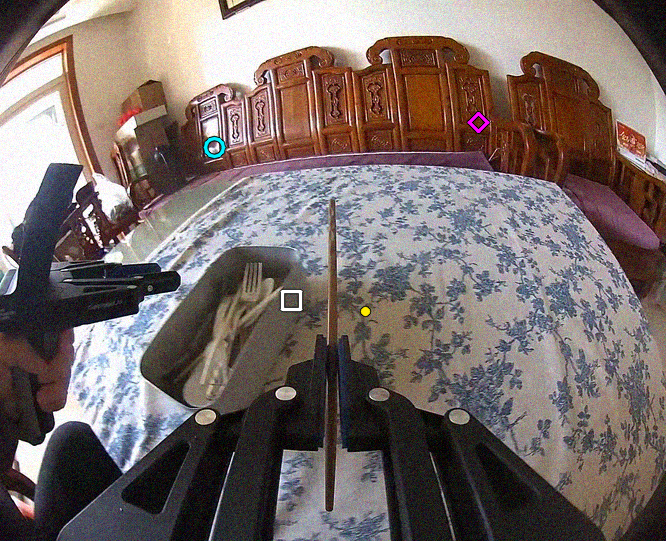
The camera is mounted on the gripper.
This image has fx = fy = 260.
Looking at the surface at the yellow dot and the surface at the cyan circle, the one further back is the surface at the cyan circle.
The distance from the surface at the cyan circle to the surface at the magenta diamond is 167.6cm.
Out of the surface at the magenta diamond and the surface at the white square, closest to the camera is the surface at the white square.
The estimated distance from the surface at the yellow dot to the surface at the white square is 8.1cm.
